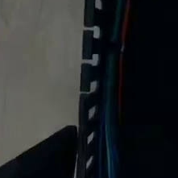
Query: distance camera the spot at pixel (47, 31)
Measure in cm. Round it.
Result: 17
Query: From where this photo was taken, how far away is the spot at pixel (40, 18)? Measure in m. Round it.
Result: 0.17
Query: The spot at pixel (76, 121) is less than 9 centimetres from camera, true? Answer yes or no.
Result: No
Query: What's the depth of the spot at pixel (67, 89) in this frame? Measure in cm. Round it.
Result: 17
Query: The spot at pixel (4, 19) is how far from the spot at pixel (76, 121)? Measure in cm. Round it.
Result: 8
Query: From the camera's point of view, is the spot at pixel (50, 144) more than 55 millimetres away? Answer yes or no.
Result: Yes
